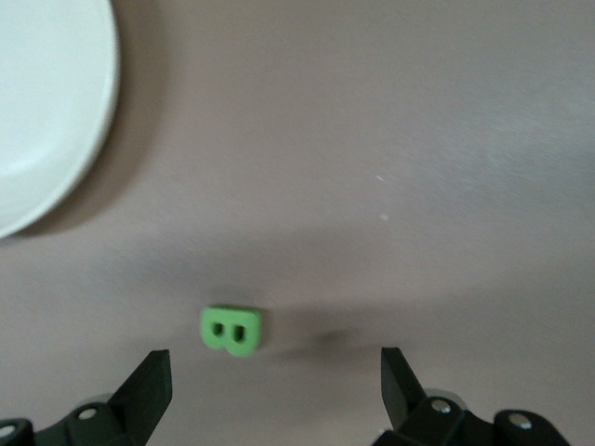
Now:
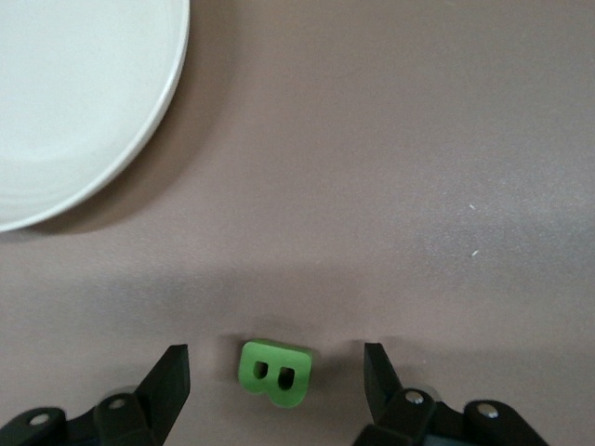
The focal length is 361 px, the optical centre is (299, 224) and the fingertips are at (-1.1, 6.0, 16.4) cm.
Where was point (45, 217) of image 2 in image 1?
[22, 225]
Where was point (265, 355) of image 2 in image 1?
[220, 317]
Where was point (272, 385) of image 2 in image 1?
[229, 340]
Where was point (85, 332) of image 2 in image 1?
[75, 315]
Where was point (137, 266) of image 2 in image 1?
[108, 255]
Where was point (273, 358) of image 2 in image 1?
[226, 319]
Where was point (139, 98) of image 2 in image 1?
[86, 106]
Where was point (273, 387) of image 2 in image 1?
[230, 342]
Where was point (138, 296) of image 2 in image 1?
[115, 281]
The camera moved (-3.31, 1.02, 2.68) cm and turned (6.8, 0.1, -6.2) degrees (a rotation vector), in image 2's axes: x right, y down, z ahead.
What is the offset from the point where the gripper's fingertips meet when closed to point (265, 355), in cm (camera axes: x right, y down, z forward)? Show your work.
In image 1: (220, 317)
Lens distortion: small
Without the rotation = (220, 317) rotated by (-6.8, -0.1, 6.2) degrees = (204, 355)
Parallax in x = 204 − 265 = -61 px
Pixels from centre = 204 − 299 = -95 px
Depth = (focal length × move right − pixels from centre × move ahead) ÷ parallax = (361 × (-3.31) − (-95) × 2.68) ÷ (-61) = (-1194.91 − (-254.6)) ÷ (-61) = -940.31 ÷ (-61) = 15.4 cm
Right of the camera = (x − centre x) × depth ÷ focal length = (265 − 299) × 15.4 ÷ 361 = -1.5 cm
Down from the camera = (y − centre y) × depth ÷ focal length = (355 − 224) × 15.4 ÷ 361 = 5.6 cm
Offset = (right, down, depth) − fingertips = (-1.5, 5.6, 15.4) − (-1.1, 6.0, 16.4) = (-0.4, -0.4, -1.0) cm
Between the fingers? yes
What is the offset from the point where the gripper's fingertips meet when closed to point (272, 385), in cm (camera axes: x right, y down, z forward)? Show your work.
In image 1: (229, 340)
Lens distortion: small
Without the rotation = (229, 340) rotated by (-6.8, -0.1, 6.2) degrees = (210, 380)
Parallax in x = 210 − 272 = -62 px
Pixels from centre = 210 − 299 = -89 px
Depth = (focal length × move right − pixels from centre × move ahead) ÷ parallax = (361 × (-3.31) − (-89) × 2.68) ÷ (-62) = (-1194.91 − (-238.52)) ÷ (-62) = -956.39 ÷ (-62) = 15.4 cm
Right of the camera = (x − centre x) × depth ÷ focal length = (272 − 299) × 15.4 ÷ 361 = -1.2 cm
Down from the camera = (y − centre y) × depth ÷ focal length = (385 − 224) × 15.4 ÷ 361 = 6.9 cm
Offset = (right, down, depth) − fingertips = (-1.2, 6.9, 15.4) − (-1.1, 6.0, 16.4) = (-0.1, 0.9, -1.0) cm
Between the fingers? yes
